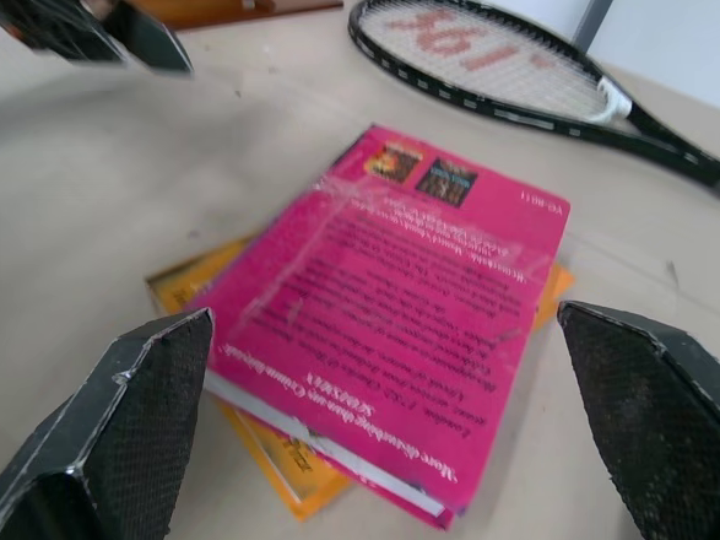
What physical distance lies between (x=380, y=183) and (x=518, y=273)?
0.109m

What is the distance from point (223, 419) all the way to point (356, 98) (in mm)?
351

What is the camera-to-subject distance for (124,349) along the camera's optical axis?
0.240 ft

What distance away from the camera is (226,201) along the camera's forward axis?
363mm

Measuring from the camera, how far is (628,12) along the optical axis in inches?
31.94

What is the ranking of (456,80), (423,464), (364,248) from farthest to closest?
1. (456,80)
2. (364,248)
3. (423,464)

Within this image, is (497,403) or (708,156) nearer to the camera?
(497,403)

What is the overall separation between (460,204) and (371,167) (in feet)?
0.224

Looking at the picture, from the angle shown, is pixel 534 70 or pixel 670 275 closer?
pixel 670 275

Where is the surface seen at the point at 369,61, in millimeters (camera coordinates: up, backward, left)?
(237, -545, -11)

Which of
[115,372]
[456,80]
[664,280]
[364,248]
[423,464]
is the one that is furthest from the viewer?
[456,80]

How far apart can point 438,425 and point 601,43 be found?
34.46 inches

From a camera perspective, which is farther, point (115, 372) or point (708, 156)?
point (708, 156)

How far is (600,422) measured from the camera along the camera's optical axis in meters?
0.088

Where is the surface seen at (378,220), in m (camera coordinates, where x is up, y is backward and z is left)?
(0.032, -0.305, -0.012)

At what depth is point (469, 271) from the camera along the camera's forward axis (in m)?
0.285

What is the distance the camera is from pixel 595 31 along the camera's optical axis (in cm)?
83.5

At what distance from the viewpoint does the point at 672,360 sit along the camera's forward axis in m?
0.071

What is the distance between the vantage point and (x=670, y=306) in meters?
0.368

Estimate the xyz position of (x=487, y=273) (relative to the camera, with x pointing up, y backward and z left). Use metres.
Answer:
(-0.002, -0.287, -0.075)

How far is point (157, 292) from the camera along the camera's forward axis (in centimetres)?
27.4

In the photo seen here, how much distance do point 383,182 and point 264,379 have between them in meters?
0.169

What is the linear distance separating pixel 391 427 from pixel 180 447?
145 millimetres
